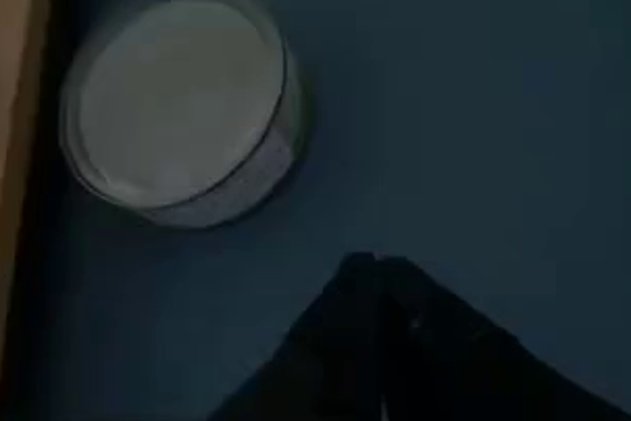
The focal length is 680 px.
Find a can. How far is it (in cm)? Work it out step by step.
Position in the image: (182, 107)
Edge pixels: (66, 159), (296, 67)
Size in pixels = sqrt((296 - 66)**2 + (159 - 67)**2) = 248 px
True size ~ 8.1 cm
Depth = focal length * true size / size in pixels = 680 * 8.1 / 248 = 22.2 cm
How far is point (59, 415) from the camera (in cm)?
23.1
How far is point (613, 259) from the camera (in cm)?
19.4
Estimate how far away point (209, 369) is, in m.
0.220
